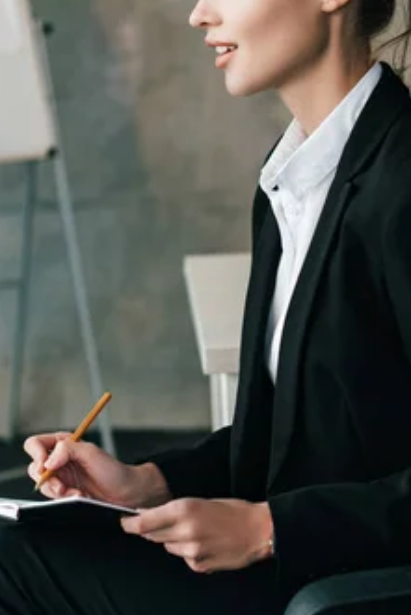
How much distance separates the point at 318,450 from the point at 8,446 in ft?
8.54

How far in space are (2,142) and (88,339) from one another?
1.78ft

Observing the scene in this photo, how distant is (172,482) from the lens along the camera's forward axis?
154 cm

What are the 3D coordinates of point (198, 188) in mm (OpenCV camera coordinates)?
(-21, -334, 3884)

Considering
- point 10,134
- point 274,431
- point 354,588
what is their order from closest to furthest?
1. point 354,588
2. point 274,431
3. point 10,134

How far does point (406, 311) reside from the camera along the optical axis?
4.05ft

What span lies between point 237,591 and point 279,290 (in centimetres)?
35

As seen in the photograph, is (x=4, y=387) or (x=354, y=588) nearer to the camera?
(x=354, y=588)

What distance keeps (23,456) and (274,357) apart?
237 centimetres

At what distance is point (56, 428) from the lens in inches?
155

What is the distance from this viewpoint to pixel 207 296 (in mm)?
2083

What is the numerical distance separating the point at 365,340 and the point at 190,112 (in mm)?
2625

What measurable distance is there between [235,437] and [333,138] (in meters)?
0.34

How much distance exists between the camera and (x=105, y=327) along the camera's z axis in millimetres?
3940

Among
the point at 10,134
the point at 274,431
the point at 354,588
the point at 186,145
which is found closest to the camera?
the point at 354,588

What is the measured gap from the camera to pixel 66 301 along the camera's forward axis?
390 cm

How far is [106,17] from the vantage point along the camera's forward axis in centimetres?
377

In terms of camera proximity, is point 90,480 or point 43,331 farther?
point 43,331

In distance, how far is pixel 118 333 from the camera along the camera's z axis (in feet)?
12.9

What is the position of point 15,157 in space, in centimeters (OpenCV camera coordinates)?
(-44, -35, 324)

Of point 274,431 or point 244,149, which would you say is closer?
point 274,431

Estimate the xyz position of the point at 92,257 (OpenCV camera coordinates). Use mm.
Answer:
(-320, -142, 3908)

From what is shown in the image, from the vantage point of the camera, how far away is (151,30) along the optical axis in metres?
3.78
